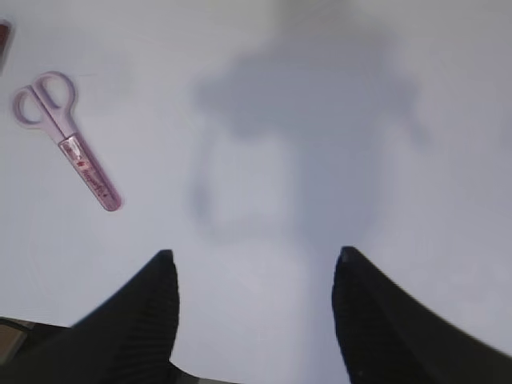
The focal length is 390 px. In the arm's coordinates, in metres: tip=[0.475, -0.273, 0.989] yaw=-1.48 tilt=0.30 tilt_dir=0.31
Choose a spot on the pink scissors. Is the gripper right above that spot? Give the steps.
Pink scissors: at (56, 122)
Spot straight below the gripper: (265, 175)
Error right in the image ≈ -0.169 m
Error up in the image ≈ 0.043 m
Image right, in the arm's axes = (cos(yaw), sin(yaw)) = (cos(-1.48), sin(-1.48)) = (0.091, -0.996)
Image up, in the arm's axes = (-sin(yaw), cos(yaw)) = (0.996, 0.091)
Move = error right × image right + error up × image up = -0.169 × (0.091, -0.996) + 0.043 × (0.996, 0.091) = (0.027, 0.172) m
Goal = tip + move = (0.475, -0.273) + (0.027, 0.172) = (0.502, -0.101) m
Distance to move = √(0.027² + 0.172²) = 0.174 m
Lined up (within 0.02 m)? 0.174 ≥ 0.02, so no
